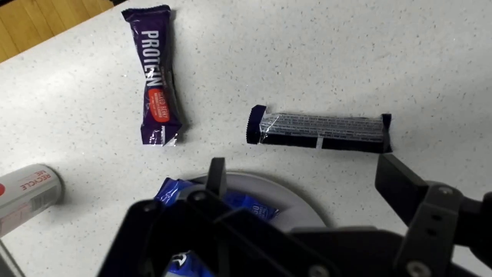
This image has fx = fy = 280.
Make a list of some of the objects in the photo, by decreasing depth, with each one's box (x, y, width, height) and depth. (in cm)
gray plate: [190, 172, 136, 60]; 34.3 cm
blue snack packet: [223, 191, 56, 30]; 32.7 cm
dark blue bar wrapper: [246, 105, 146, 49]; 31.4 cm
dark blue bar wrapper: [155, 178, 124, 99]; 31.2 cm
blue snack packet: [155, 177, 39, 30]; 31.0 cm
white soda can: [0, 164, 62, 74]; 30.3 cm
dark blue bar wrapper: [122, 5, 60, 140]; 28.8 cm

